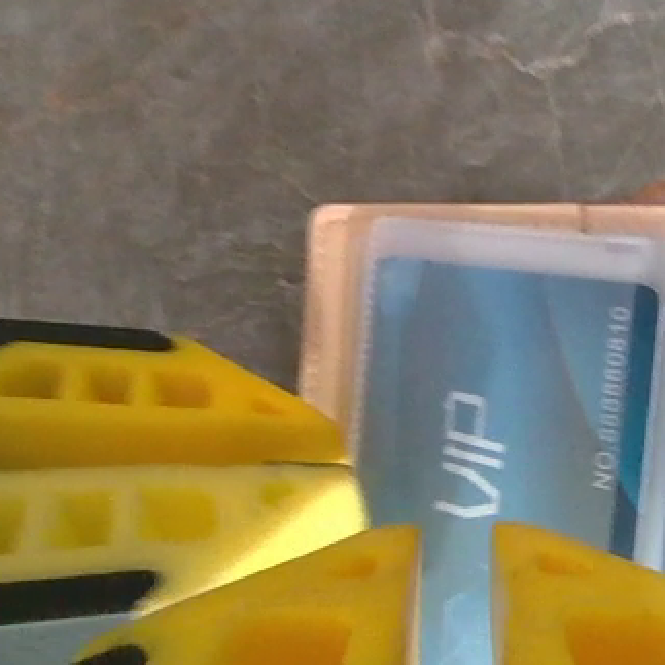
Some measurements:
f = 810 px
- What's the approach distance from the fingertips to the VIP card at pixel 501,390?
a: 2.8 centimeters
b: 5.6 centimeters
c: 3.9 centimeters
- c
- lateral delta fingertips to the VIP card at pixel 501,390
(Unit: centimeters)
- right: 0.7 centimeters
